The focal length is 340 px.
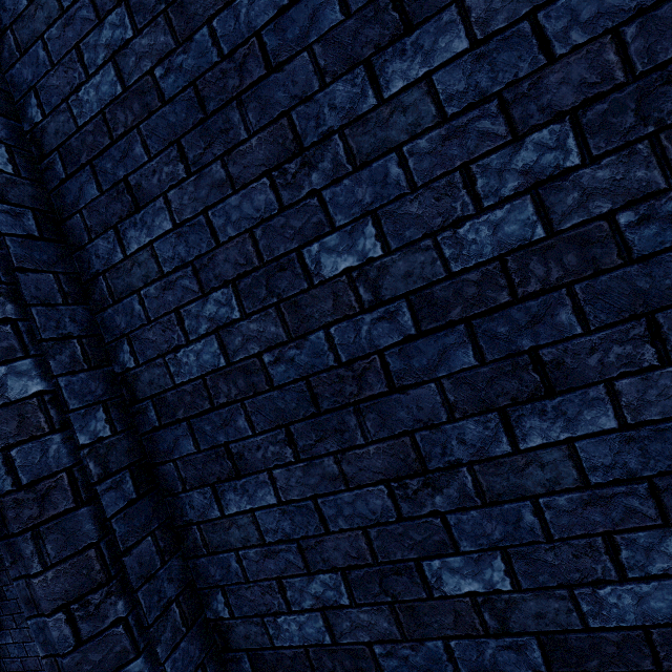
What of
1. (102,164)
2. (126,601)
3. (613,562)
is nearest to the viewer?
(613,562)

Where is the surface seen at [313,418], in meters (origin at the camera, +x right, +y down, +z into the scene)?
(-0.11, 0.39, 1.59)

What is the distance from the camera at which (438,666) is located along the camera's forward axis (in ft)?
5.03

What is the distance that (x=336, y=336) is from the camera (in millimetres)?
1515

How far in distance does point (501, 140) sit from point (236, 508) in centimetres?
207

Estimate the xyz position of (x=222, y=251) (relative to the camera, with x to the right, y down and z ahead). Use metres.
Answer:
(-0.56, -0.41, 1.65)

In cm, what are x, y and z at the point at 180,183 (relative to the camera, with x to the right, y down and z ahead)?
(-78, -76, 168)

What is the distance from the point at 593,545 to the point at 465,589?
0.55 meters

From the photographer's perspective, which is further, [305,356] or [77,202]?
[77,202]

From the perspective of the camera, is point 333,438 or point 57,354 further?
point 57,354

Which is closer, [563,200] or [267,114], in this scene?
[563,200]

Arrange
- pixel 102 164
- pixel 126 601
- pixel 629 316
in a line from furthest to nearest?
pixel 102 164, pixel 126 601, pixel 629 316

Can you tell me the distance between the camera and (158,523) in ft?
6.10

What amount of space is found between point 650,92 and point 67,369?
105 inches

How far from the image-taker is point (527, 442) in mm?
1323

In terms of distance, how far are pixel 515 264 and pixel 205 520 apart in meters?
1.99

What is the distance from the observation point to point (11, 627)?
424cm

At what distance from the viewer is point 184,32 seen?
5.20ft

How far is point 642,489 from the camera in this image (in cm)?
122

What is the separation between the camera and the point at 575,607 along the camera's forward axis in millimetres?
1333

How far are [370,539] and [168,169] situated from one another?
205 centimetres

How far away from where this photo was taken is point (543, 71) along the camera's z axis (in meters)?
1.18

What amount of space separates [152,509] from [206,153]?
1.89m
